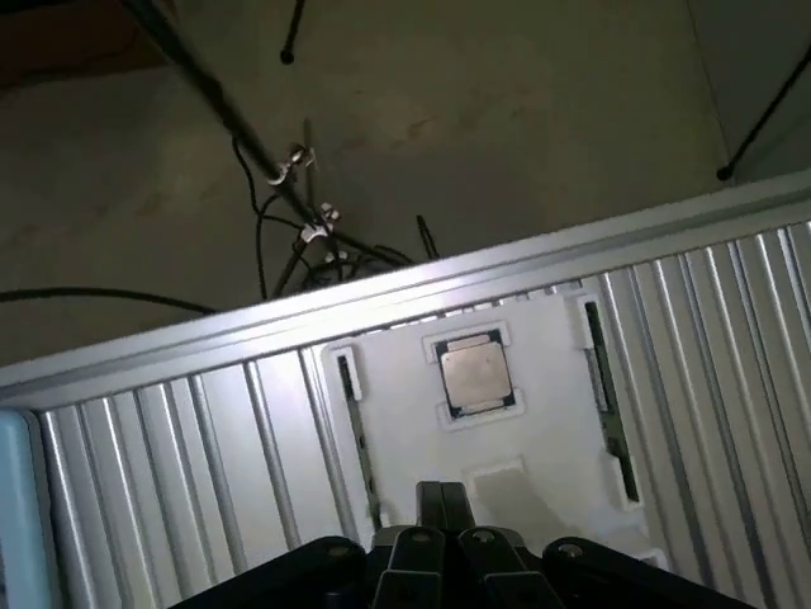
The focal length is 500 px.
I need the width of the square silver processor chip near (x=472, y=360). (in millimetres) 42 millimetres
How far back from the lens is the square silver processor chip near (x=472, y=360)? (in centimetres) 33.2 centimetres
